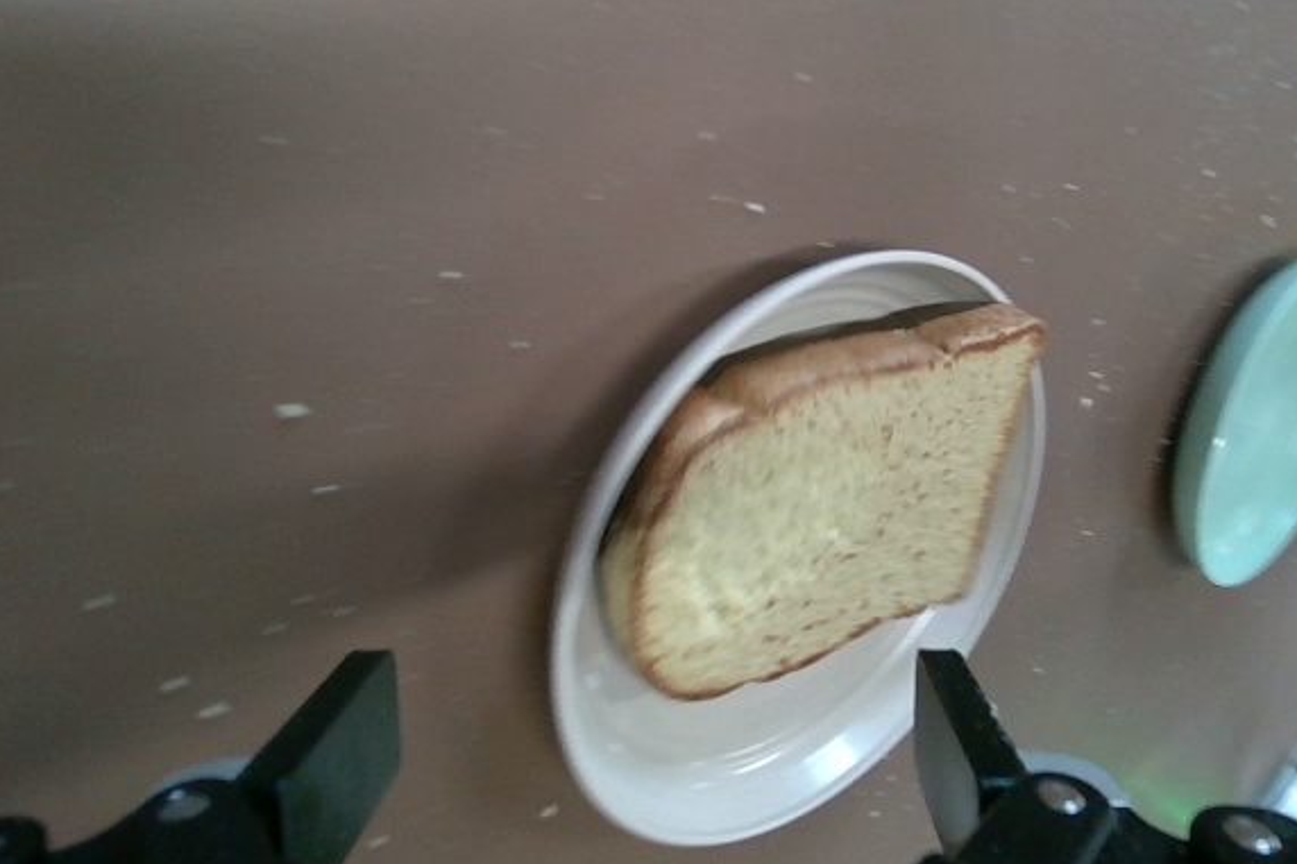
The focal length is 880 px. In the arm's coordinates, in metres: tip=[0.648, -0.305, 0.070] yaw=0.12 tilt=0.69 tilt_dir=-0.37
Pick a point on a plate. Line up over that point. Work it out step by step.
Plate: at (731, 767)
Spot straight below the gripper: (496, 493)
Offset right in the picture: about 0.062 m
Offset up in the picture: about -0.124 m
Picture right, in the arm's axes = (cos(yaw), sin(yaw)) = (cos(0.12), sin(0.12)) = (0.993, 0.120)
Picture up, in the arm's axes = (-sin(yaw), cos(yaw)) = (-0.120, 0.993)
Move = offset right * picture right + offset up * picture up = 0.062 * (0.993, 0.120) + (-0.124) * (-0.120, 0.993) = (0.076, -0.116) m
Target = tip + move = (0.648, -0.305) + (0.076, -0.116) = (0.724, -0.421) m
Distance to move = sqrt(0.076^2 + (-0.116)^2) = 0.139 m
Lined up before moving (within 0.02 m)? 0.139 >= 0.02, so no
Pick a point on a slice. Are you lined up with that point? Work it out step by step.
Slice: at (831, 497)
Spot straight below the gripper: (496, 493)
Offset right in the picture: about 0.089 m
Offset up in the picture: about -0.022 m
Picture right, in the arm's axes = (cos(yaw), sin(yaw)) = (cos(0.12), sin(0.12)) = (0.993, 0.120)
Picture up, in the arm's axes = (-sin(yaw), cos(yaw)) = (-0.120, 0.993)
Move = offset right * picture right + offset up * picture up = 0.089 * (0.993, 0.120) + (-0.022) * (-0.120, 0.993) = (0.091, -0.011) m
Target = tip + move = (0.648, -0.305) + (0.091, -0.011) = (0.739, -0.316) m
Distance to move = sqrt(0.091^2 + (-0.011)^2) = 0.092 m
Lined up (within 0.02 m)? 0.092 >= 0.02, so no
